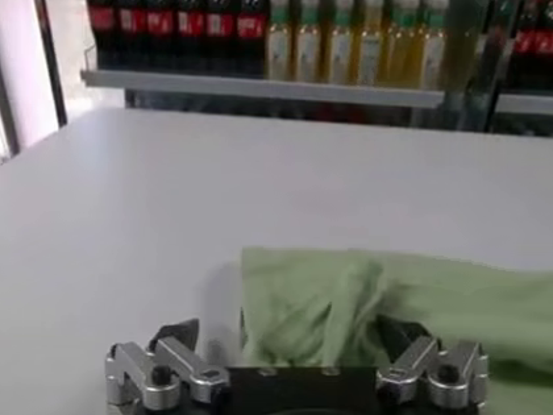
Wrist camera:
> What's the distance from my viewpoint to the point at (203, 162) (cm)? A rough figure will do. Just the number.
45
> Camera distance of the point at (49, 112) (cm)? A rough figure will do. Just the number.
180
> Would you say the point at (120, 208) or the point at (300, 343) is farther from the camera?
point at (120, 208)
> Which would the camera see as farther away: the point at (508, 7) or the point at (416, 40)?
point at (416, 40)
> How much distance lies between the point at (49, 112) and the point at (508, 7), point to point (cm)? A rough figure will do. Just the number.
169
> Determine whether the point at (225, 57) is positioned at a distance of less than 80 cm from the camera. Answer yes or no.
No.
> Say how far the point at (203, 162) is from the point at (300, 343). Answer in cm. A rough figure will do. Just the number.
25
